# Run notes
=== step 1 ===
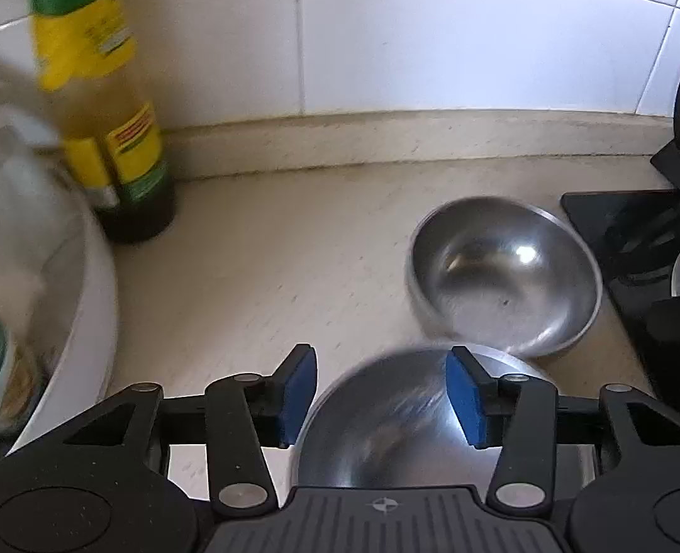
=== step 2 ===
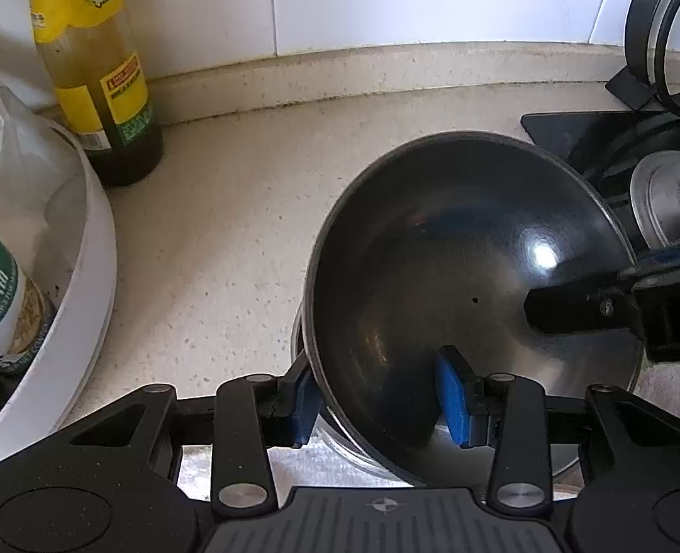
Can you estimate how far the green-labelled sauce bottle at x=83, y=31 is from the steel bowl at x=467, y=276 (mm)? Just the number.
262
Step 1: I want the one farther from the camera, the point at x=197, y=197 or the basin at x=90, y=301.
point at x=197, y=197
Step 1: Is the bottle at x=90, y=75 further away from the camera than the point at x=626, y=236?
no
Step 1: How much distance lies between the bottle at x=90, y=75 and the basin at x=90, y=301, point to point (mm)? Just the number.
127
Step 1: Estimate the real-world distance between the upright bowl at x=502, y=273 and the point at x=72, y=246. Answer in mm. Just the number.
276
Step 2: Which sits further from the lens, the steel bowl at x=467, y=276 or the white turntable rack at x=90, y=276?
white turntable rack
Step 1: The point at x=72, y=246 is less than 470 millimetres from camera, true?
yes
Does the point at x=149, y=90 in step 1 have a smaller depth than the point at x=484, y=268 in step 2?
no
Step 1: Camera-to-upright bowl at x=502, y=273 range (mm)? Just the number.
290
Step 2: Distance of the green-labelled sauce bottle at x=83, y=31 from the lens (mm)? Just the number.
229
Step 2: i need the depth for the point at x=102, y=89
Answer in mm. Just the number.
267
